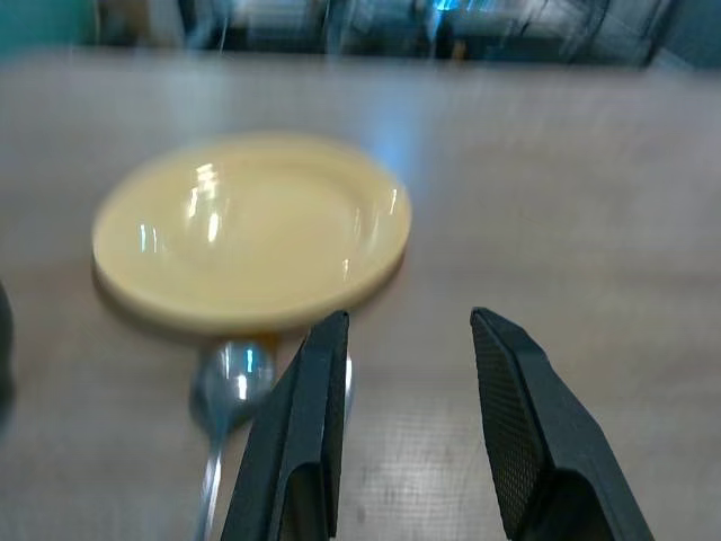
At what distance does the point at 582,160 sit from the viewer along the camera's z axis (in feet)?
1.281

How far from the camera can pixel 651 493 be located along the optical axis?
7.14 inches

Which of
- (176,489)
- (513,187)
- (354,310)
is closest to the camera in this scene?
(176,489)

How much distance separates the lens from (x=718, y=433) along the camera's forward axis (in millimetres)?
201

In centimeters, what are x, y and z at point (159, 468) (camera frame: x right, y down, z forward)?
(-8.3, 8.3, 18.5)

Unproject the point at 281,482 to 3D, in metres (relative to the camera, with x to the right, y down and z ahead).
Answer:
(-0.011, 0.030, 0.063)

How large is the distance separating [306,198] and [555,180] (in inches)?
7.85

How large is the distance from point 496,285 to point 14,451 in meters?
0.247

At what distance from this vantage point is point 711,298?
0.868 ft

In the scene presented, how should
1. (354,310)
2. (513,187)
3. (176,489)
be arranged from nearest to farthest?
(176,489) → (354,310) → (513,187)

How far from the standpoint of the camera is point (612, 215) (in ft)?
1.075

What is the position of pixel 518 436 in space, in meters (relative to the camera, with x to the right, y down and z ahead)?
(0.026, 0.029, 0.076)

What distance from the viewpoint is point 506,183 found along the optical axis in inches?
14.10

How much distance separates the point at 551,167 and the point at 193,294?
300 mm

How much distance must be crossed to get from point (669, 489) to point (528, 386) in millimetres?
158

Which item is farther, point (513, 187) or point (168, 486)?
point (513, 187)

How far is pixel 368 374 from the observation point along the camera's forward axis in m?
0.221

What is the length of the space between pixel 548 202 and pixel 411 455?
22.8cm

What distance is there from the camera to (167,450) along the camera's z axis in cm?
19.1

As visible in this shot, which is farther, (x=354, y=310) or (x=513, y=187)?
(x=513, y=187)

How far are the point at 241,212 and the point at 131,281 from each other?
0.298 feet

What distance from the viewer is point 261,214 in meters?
0.309
